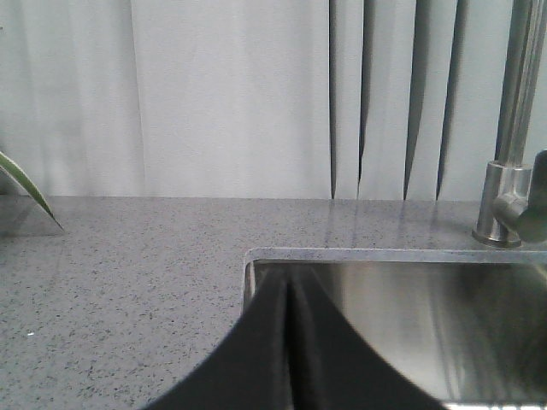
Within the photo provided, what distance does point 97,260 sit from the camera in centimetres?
42.2

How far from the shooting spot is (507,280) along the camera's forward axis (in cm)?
46.8

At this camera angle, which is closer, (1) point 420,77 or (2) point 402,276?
(2) point 402,276

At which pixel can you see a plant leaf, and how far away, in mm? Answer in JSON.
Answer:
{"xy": [26, 183], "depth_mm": 427}

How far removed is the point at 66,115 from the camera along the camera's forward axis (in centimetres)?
57.9

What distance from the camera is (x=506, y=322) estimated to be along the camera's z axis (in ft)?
1.542

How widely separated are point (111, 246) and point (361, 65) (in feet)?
1.270

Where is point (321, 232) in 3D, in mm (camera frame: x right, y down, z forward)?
(69, 55, 500)

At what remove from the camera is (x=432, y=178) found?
1.987 feet

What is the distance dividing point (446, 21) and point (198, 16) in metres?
0.319

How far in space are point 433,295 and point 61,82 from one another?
53.5 cm

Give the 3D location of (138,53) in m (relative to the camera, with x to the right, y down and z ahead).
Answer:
(-0.164, -0.175, 0.555)

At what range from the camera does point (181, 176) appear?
0.600 metres

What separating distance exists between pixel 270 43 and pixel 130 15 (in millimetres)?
182

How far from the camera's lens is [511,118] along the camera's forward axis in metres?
0.449

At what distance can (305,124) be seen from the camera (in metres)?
0.587

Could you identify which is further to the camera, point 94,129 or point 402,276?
point 94,129

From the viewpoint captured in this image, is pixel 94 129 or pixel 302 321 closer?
pixel 302 321
